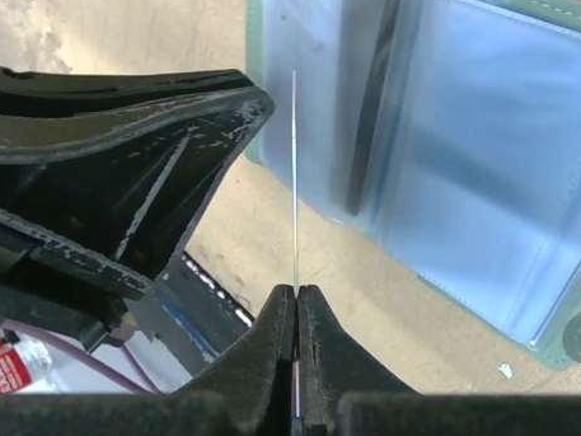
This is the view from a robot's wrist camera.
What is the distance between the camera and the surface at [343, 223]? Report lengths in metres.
0.219 metres.
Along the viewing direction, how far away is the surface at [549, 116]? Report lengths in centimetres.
13.9 centimetres.
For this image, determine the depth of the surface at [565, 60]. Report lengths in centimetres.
13.2 centimetres.
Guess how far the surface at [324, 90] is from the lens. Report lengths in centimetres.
19.4 centimetres.
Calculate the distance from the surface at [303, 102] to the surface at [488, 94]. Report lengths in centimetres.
7.4 centimetres.
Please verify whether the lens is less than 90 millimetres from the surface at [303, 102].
Nope.
